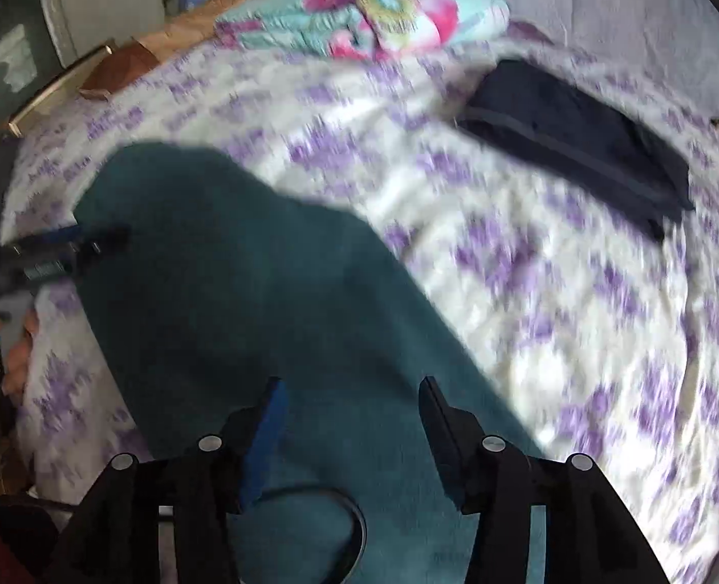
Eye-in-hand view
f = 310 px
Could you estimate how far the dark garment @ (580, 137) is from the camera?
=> 22.6cm
